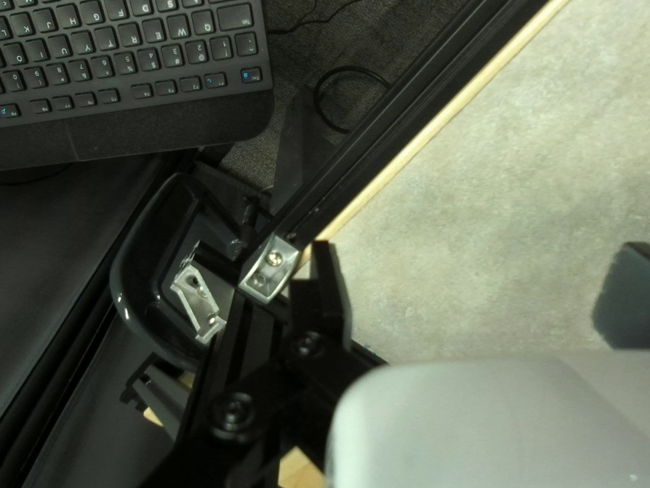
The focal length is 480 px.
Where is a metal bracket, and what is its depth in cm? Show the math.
Position in the image: (271, 265)
Edges: (250, 295), (288, 242)
Size in pixels = sqrt((288 - 250)^2 + (295 - 242)^2) = 65 px
True size: about 3.5 cm
Depth = focal length * true size / size in pixels = 480 * 3.5 / 65 = 25.8 cm
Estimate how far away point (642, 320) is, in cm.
13.4
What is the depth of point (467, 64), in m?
0.207
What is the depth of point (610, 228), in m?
0.240
